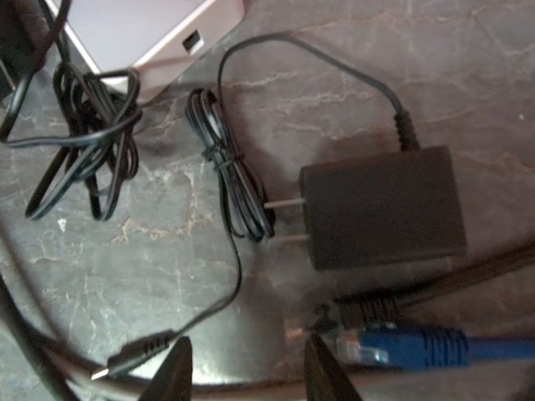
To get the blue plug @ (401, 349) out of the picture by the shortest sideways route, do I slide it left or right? right
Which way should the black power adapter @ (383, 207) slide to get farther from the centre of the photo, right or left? right
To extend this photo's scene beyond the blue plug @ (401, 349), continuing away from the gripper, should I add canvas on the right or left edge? right
